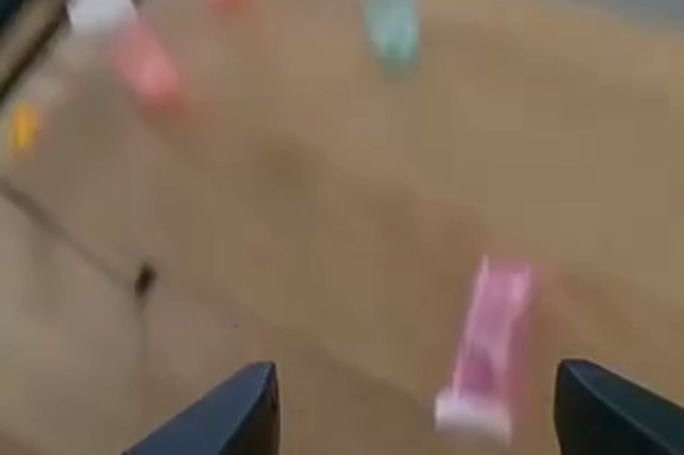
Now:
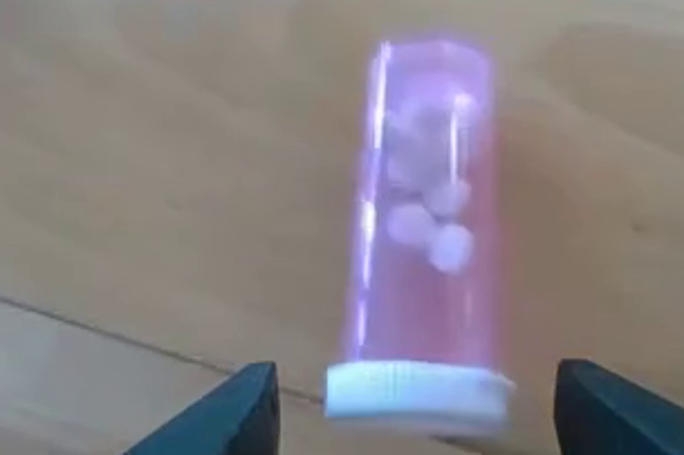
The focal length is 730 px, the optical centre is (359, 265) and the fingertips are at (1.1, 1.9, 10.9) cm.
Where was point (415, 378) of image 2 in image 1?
[476, 410]
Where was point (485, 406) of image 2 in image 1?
[505, 431]
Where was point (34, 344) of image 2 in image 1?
[204, 333]
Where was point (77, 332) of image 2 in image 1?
[244, 334]
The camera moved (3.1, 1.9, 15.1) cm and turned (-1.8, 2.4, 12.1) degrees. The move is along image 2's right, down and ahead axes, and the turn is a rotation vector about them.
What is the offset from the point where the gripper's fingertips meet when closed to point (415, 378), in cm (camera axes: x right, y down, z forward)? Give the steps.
Match in image 1: (476, 410)
Lens distortion: small
Corrected for the turn = (476, 410) rotated by (1.8, -2.4, -12.1) degrees = (470, 361)
Shift in x = 470 − 415 = 55 px
Pixels from centre = 470 − 359 = 111 px
Depth = (focal length × move right − pixels from centre × move ahead) / shift = (730 × 3.1 − 111 × 15.1) / 55 = (2263 − 1676.1) / 55 = 586.9 / 55 = 10.7 cm
Right of the camera = (x − centre x) × depth / focal length = (415 − 359) × 10.7 / 730 = 0.8 cm
Down from the camera = (y − centre y) × depth / focal length = (378 − 265) × 10.7 / 730 = 1.7 cm
Offset = (right, down, depth) − fingertips = (0.8, 1.7, 10.7) − (1.1, 1.9, 10.9) = (-0.3, -0.2, -0.2) cm
Would closing now pinch that exact spot? yes
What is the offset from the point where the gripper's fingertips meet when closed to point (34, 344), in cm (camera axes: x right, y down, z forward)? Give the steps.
Match in image 1: (204, 333)
Lens distortion: small
Corrected for the turn = (204, 333) rotated by (1.8, -2.4, -12.1) degrees = (188, 345)
Shift in x = 188 − 34 = 154 px
Pixels from centre = 188 − 359 = -171 px
Depth = (focal length × move right − pixels from centre × move ahead) / shift = (730 × 3.1 − (-171) × 15.1) / 154 = (2263 − (-2582.1)) / 154 = 4845.1 / 154 = 31.5 cm
Right of the camera = (x − centre x) × depth / focal length = (34 − 359) × 31.5 / 730 = -14.0 cm
Down from the camera = (y − centre y) × depth / focal length = (344 − 265) × 31.5 / 730 = 3.4 cm
Offset = (right, down, depth) − fingertips = (-14.0, 3.4, 31.5) − (1.1, 1.9, 10.9) = (-15.1, 1.5, 20.6) cm
Would closing now pinch that exact spot? no
